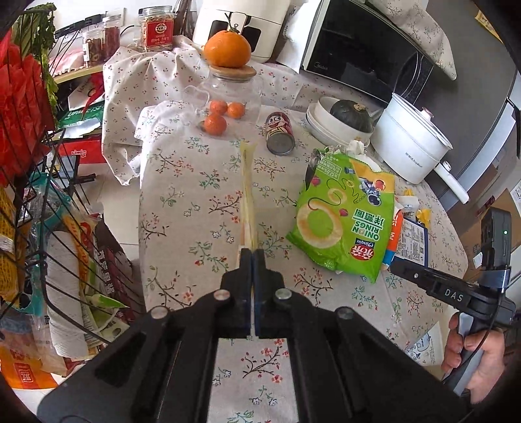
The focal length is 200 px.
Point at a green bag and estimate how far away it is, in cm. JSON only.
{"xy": [342, 214], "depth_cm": 24.8}
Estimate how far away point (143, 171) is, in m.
0.290
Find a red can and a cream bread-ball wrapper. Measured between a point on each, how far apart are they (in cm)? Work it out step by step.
Red can: at (280, 133), depth ≈ 32.5 cm
Cream bread-ball wrapper: at (248, 195), depth ≈ 15.6 cm
Gap in the image plane ≈ 12.5 cm
Depth gap = 32.5 - 15.6 = 16.9 cm
Total distance = √(gap in the image plane² + depth gap²) = √(12.5² + 16.9²) = 21.0 cm
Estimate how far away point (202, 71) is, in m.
0.410
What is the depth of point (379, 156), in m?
0.467
